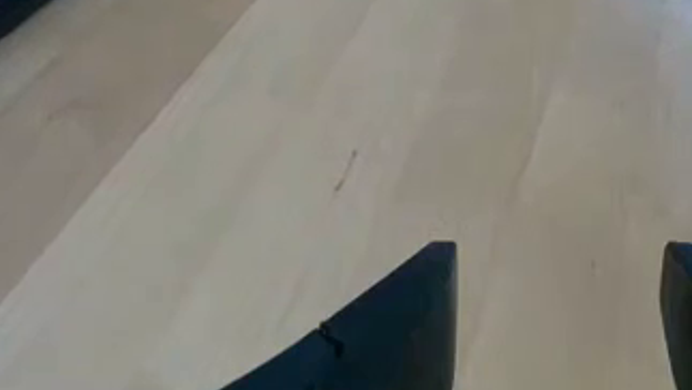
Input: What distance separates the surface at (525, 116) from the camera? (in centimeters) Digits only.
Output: 29.7
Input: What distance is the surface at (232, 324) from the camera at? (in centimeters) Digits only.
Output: 23.3
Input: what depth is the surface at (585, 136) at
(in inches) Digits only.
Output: 11.6
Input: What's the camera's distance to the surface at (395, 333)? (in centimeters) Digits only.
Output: 7.5
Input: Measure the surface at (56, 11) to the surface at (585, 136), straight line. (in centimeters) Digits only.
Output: 22.7
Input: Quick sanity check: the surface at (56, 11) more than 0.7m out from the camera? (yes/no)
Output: No
